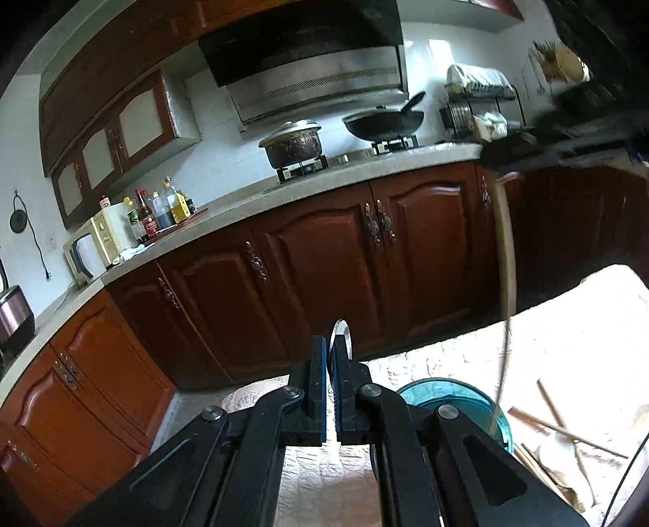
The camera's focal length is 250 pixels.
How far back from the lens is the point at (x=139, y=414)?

786 mm

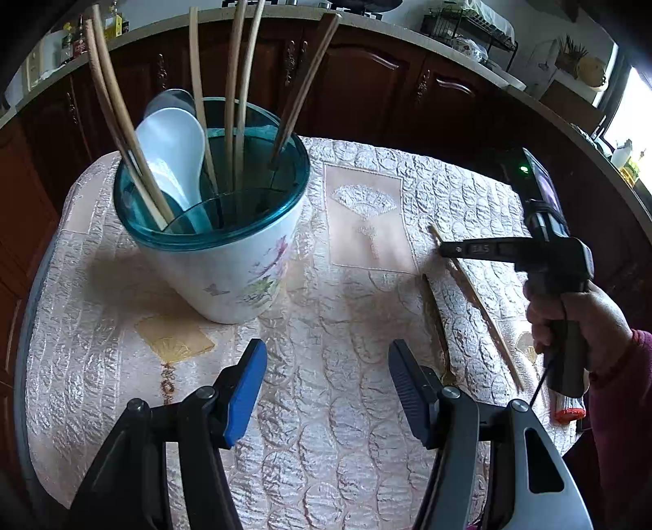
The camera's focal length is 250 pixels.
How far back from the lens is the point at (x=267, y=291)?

176 mm

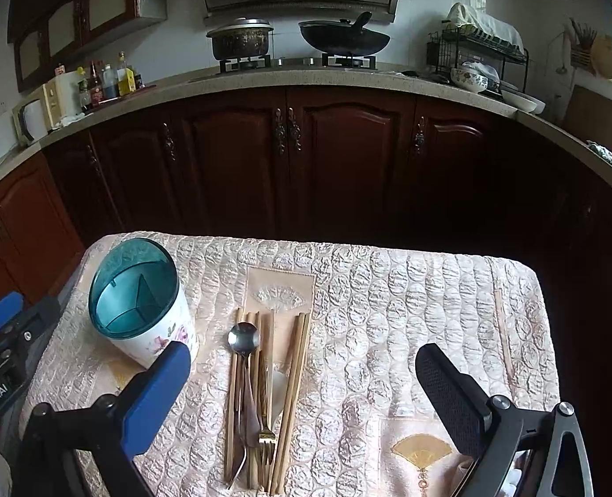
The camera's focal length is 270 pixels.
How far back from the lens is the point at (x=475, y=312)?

336 mm

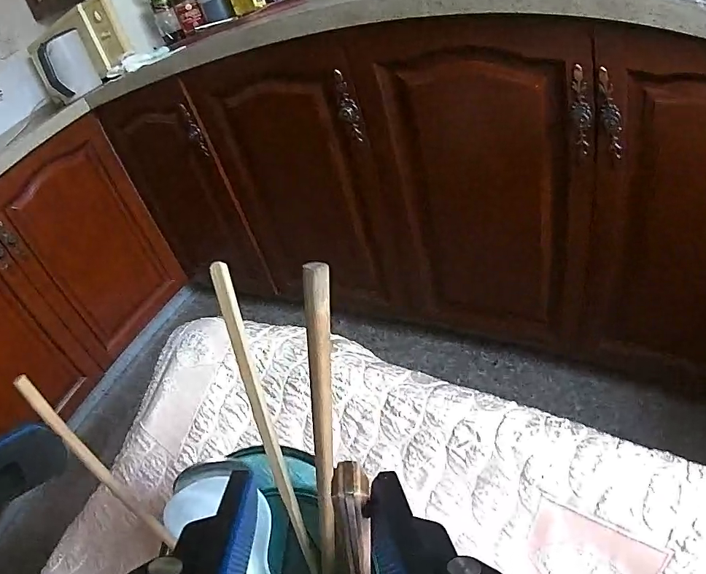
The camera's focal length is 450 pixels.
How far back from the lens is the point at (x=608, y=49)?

497 mm

